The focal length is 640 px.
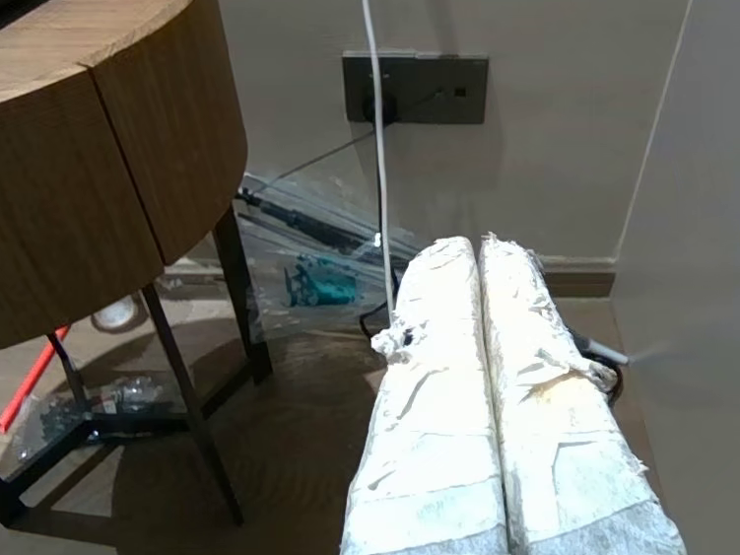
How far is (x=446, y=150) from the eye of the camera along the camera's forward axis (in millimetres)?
863

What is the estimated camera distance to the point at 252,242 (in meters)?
0.906

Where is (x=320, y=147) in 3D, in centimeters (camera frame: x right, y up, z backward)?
(-6.6, 17.9, -88.2)

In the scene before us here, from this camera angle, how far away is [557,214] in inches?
36.63

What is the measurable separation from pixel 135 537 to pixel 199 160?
549 millimetres

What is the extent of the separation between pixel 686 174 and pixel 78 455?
854mm

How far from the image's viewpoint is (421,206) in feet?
3.071

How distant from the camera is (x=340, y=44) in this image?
771 millimetres

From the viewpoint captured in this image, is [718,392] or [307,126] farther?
[307,126]

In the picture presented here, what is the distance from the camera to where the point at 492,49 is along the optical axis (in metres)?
0.754

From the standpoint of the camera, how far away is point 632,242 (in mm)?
895

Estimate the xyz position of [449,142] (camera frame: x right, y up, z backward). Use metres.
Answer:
(0.109, 0.182, -0.852)

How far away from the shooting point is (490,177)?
0.891 meters

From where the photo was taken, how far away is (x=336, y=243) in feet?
2.973

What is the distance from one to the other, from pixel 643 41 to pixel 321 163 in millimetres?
441

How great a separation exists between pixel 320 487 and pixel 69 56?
612 mm

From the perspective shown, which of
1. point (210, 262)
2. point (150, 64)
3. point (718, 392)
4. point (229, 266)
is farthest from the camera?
point (210, 262)

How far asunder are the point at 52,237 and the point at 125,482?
1.802 ft

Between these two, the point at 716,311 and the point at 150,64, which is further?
the point at 716,311

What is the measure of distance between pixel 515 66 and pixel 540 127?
0.097 metres

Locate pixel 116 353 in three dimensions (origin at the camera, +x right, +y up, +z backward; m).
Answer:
(-0.391, -0.118, -1.010)

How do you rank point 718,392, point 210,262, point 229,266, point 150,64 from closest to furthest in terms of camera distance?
point 150,64 → point 718,392 → point 229,266 → point 210,262

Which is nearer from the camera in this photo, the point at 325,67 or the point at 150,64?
the point at 150,64
